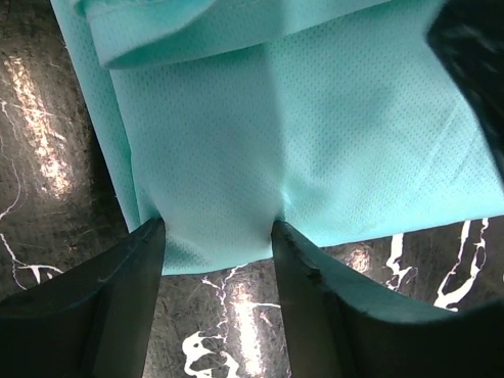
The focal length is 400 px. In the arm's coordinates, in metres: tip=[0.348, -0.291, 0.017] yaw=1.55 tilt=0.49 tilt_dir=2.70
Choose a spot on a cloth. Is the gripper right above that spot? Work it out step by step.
Cloth: pixel (263, 80)
Spot straight below the gripper: (215, 232)
Offset right in the image ≈ 0.012 m
Offset up in the image ≈ 0.058 m
Image right, in the arm's axes = (cos(yaw), sin(yaw)) = (cos(1.55), sin(1.55)) = (0.021, 1.000)
Image up, in the arm's axes = (-sin(yaw), cos(yaw)) = (-1.000, 0.021)
Move = offset right * image right + offset up * image up = 0.012 * (0.021, 1.000) + 0.058 * (-1.000, 0.021) = (-0.058, 0.013) m
New position = tip + move = (0.348, -0.291) + (-0.058, 0.013) = (0.290, -0.278) m
Distance to move = sqrt((-0.058)^2 + 0.013^2) = 0.059 m
Lined up (within 0.02 m)? 0.059 >= 0.02, so no
